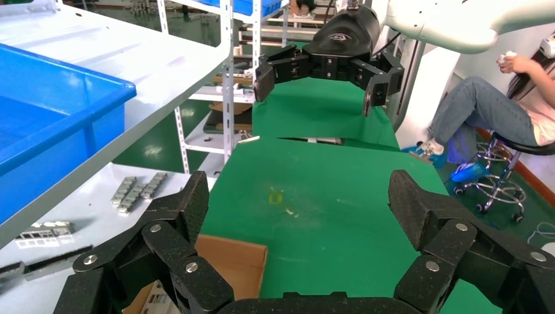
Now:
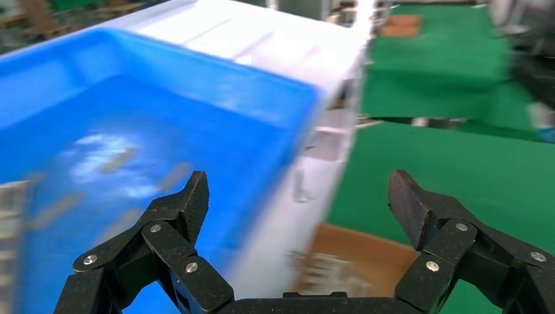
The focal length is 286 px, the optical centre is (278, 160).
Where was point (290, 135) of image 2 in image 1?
[71, 118]
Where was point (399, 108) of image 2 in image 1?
[290, 129]
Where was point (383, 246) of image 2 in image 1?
[238, 248]
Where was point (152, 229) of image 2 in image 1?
on the gripper
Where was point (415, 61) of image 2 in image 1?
[300, 86]
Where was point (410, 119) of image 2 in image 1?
[301, 139]
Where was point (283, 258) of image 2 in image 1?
hidden
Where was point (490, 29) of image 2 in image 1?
hidden
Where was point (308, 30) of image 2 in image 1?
[172, 45]
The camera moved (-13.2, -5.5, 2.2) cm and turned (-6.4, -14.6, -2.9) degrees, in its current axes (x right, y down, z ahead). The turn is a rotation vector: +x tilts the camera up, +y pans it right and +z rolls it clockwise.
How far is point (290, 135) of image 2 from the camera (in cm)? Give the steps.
In image 1: (71, 118)
Lens distortion: small
Corrected for the turn = (71, 118) rotated by (6.4, 14.6, 2.9) degrees = (166, 85)
Shift in x = 166 - 290 = -124 px
Pixels from centre = 166 - 278 = -112 px
Depth = (focal length * move right - pixels from centre * move ahead) / shift = (286 * (-13.2) - (-112) * 2.2) / (-124) = (-3775.2 - (-246.4)) / (-124) = -3528.8 / (-124) = 28.5 cm
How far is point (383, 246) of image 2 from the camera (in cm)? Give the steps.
In image 1: (238, 248)
Lens distortion: small
Corrected for the turn = (238, 248) rotated by (6.4, 14.6, 2.9) degrees = (308, 213)
Shift in x = 308 - 383 = -75 px
Pixels from centre = 308 - 278 = 30 px
Depth = (focal length * move right - pixels from centre * move ahead) / shift = (286 * (-13.2) - 30 * 2.2) / (-75) = (-3775.2 - 66) / (-75) = -3841.2 / (-75) = 51.2 cm
